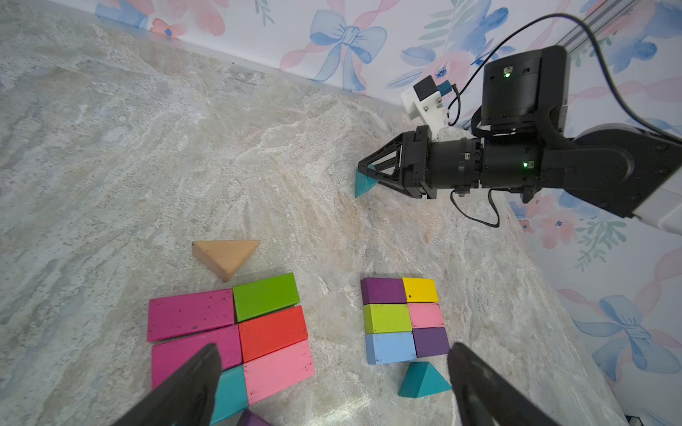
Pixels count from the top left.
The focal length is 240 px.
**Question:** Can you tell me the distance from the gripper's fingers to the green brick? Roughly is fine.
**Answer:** 15cm

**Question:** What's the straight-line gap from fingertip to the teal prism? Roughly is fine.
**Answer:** 28cm

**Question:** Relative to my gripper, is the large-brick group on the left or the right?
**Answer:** left

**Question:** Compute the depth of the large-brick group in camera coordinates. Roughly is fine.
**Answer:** 19cm

